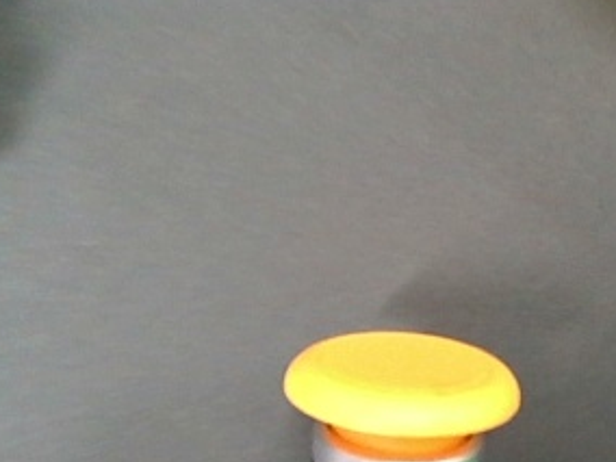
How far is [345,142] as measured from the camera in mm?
170

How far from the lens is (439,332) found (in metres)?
0.173

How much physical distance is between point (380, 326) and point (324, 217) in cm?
2.5

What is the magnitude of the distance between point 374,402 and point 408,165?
0.057 metres

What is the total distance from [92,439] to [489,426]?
0.302 feet

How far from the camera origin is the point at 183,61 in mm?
171

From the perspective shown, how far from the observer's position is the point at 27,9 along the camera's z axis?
172mm

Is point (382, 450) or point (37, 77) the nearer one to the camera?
point (382, 450)

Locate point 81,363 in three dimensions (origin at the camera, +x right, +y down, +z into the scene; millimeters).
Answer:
(-46, 28, 179)

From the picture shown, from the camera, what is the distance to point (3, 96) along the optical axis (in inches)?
6.86

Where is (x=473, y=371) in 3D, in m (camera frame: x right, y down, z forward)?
(0.029, 0.024, 0.142)

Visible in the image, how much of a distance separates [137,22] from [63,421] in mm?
82

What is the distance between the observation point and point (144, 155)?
17.3 cm

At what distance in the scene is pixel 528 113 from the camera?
0.544 feet

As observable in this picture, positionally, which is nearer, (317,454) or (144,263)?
(317,454)

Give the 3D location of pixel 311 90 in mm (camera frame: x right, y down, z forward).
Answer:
(1, -27, 169)

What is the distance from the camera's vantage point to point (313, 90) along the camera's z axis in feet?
0.555

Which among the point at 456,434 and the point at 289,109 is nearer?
the point at 456,434

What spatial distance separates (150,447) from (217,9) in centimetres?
9.0

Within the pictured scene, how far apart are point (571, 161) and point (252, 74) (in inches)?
2.56

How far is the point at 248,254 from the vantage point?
17.4cm
